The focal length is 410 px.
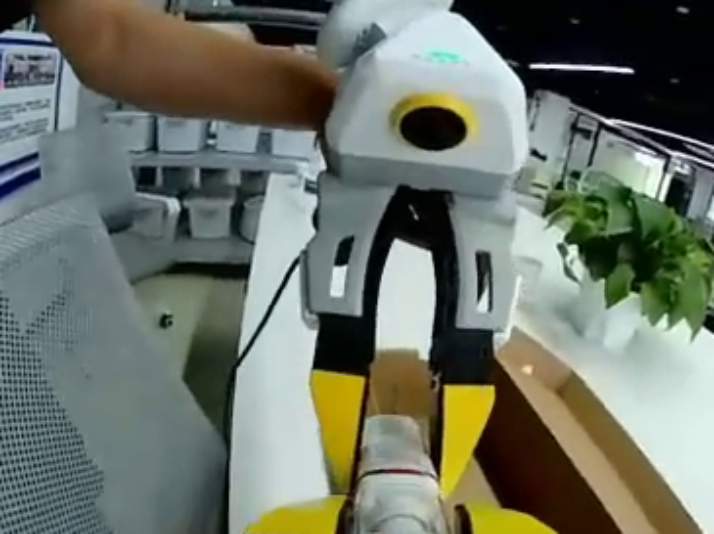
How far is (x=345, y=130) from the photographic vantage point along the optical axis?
0.144m

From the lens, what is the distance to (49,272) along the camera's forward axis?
0.196m

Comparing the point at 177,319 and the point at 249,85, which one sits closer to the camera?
the point at 249,85

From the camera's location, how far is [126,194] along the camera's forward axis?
1592 mm

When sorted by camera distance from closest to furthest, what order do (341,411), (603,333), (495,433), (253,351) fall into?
(341,411) → (495,433) → (253,351) → (603,333)

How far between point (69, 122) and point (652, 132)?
6.911 meters

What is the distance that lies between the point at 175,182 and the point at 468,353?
326.0 cm

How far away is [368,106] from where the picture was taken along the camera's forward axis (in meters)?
0.131

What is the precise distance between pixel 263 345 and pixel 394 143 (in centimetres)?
44.9

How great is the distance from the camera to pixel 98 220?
254mm

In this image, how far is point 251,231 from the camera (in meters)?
2.730

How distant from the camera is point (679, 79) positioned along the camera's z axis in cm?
357.6

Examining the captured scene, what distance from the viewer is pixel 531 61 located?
536.4 centimetres

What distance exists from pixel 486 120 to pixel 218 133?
2.398 meters

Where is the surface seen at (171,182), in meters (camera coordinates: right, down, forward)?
(-1.455, -0.676, 2.962)

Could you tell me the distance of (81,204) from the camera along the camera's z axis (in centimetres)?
23.5

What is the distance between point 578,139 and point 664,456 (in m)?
6.564

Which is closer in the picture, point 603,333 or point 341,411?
point 341,411

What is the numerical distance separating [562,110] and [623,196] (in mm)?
6349

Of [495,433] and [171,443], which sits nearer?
[171,443]

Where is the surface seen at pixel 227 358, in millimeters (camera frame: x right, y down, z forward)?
(-572, 391, 1723)

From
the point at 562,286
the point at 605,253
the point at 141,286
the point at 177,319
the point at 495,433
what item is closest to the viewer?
the point at 495,433

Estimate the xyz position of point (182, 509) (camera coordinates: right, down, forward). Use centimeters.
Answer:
(-14.5, 18.7, 26.8)
